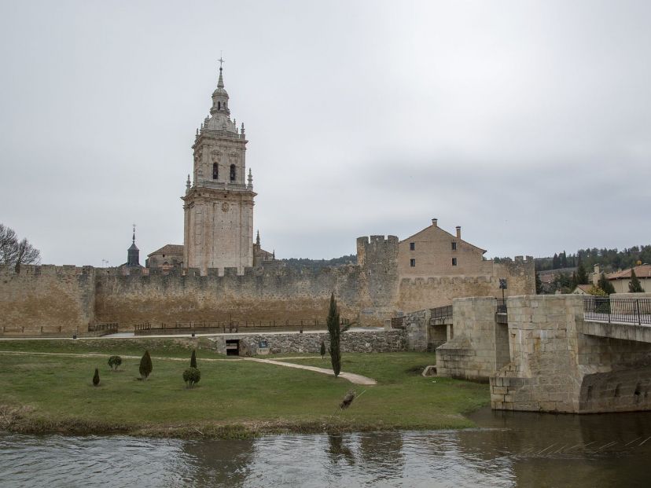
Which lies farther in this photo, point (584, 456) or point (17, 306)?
point (17, 306)

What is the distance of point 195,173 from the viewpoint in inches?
2401

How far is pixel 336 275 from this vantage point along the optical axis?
41.4m

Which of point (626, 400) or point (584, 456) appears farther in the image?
point (626, 400)

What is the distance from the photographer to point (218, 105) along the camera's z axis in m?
62.5

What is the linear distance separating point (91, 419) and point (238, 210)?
141 ft

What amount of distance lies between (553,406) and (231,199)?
150 feet

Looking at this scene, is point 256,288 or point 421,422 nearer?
point 421,422

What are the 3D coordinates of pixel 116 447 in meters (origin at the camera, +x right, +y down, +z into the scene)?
(-5.80, 5.67, 15.39)

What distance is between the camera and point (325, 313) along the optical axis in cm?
4045

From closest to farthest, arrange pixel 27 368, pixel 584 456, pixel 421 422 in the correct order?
pixel 584 456
pixel 421 422
pixel 27 368

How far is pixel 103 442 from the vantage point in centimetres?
1581

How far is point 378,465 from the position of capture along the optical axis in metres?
13.9

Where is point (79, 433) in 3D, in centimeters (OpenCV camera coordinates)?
(-739, 570, 1668)

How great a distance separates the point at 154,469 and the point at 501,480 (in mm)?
8388

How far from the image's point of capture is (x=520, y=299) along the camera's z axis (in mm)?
19311

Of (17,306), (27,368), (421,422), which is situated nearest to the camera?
(421,422)

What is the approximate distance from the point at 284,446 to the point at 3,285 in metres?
26.9

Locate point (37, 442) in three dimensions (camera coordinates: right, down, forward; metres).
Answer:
(-8.25, 5.68, 15.91)

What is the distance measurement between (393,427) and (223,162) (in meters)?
47.2

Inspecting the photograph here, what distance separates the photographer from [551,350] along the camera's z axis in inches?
726

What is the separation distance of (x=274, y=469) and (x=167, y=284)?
26.8 metres

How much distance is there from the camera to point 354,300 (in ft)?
136
